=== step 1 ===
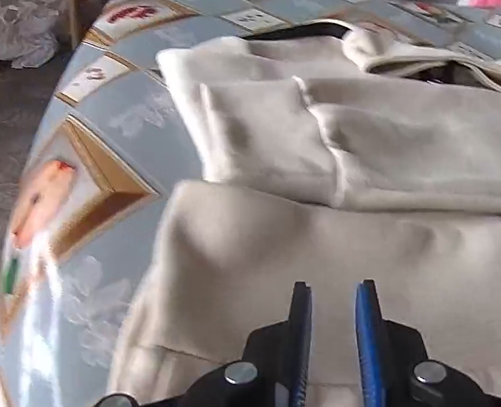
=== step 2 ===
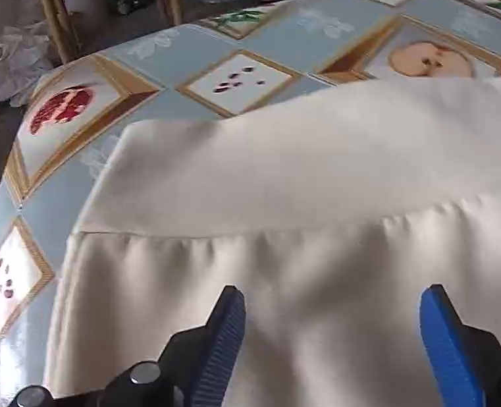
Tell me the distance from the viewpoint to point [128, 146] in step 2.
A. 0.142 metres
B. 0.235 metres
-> B.
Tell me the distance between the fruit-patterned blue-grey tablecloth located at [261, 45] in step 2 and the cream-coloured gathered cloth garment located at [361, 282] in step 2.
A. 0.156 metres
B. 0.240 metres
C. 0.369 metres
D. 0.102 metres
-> B.
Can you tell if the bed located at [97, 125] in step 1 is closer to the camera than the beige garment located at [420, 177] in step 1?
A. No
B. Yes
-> A.
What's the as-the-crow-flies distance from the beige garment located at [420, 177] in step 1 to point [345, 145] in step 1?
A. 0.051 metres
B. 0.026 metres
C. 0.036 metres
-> A.
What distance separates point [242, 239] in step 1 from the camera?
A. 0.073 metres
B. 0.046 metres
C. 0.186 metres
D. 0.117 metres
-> C.
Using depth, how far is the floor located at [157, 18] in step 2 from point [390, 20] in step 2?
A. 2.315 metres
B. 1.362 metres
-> B.
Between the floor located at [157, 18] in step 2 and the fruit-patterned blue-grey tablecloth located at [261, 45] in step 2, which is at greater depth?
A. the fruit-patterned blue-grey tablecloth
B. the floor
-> B.
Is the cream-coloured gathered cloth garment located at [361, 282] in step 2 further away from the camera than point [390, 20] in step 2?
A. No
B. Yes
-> A.
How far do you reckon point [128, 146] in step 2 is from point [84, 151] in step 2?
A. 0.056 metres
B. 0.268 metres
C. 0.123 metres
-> A.
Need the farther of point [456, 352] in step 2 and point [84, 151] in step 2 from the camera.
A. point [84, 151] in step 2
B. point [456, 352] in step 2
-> A.
